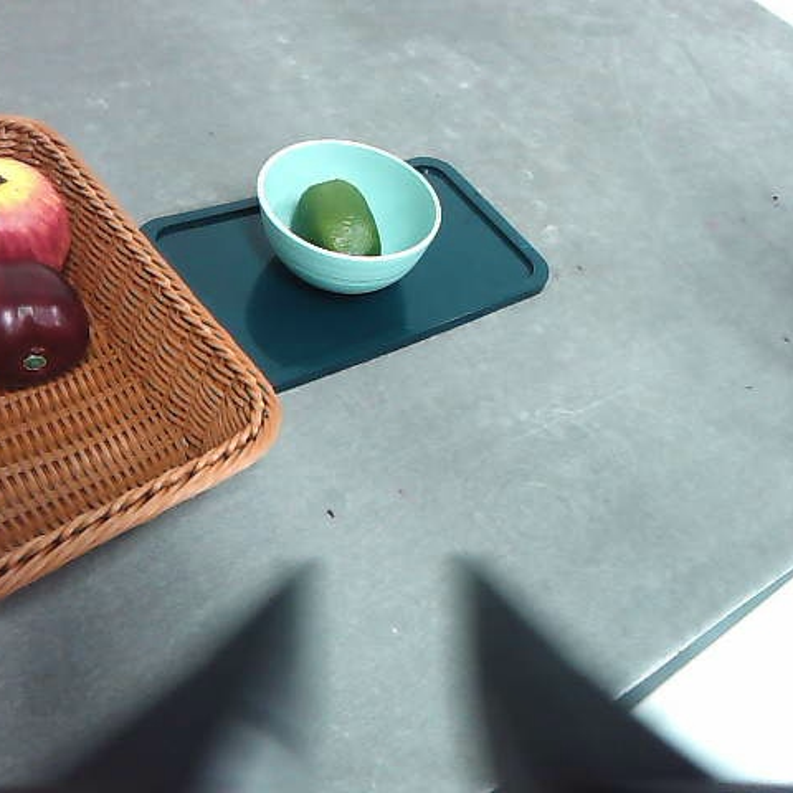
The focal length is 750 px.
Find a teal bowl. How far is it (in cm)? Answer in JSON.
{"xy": [410, 205], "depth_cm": 51.1}
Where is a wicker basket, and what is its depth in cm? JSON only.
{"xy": [159, 415], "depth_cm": 41.2}
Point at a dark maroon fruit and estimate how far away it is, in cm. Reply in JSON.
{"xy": [18, 324], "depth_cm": 36.8}
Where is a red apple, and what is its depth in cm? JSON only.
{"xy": [2, 217], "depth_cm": 39.2}
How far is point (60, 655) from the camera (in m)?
0.334
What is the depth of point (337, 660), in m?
0.356
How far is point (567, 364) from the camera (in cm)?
51.0
